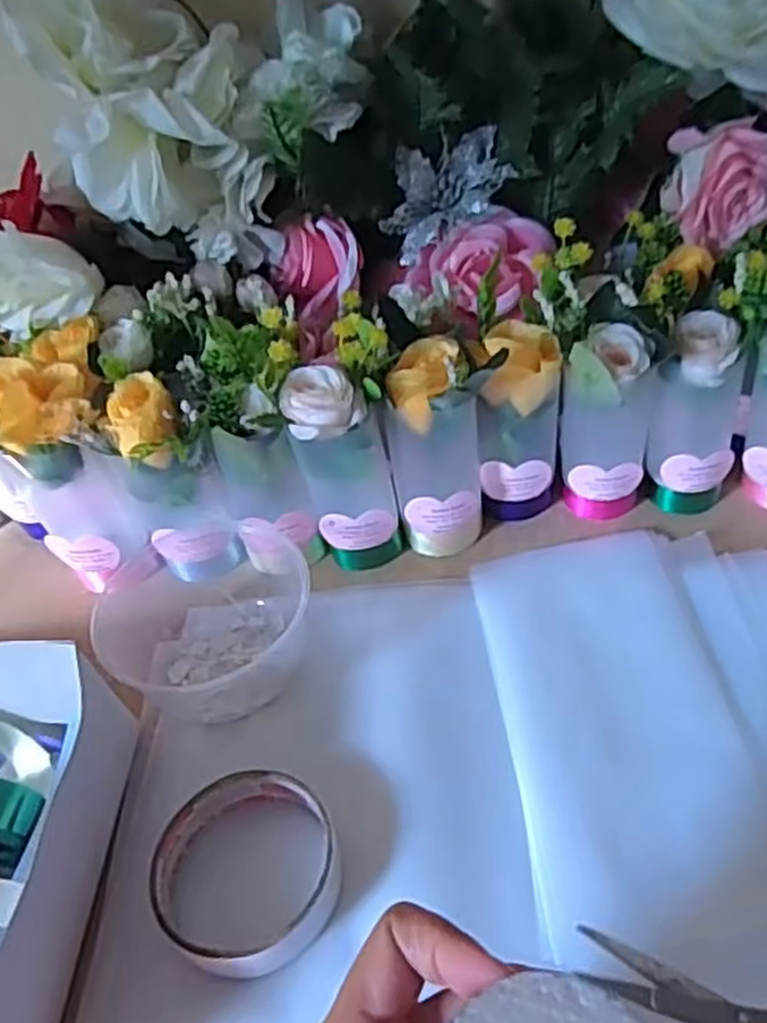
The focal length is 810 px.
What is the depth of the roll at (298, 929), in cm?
36.4
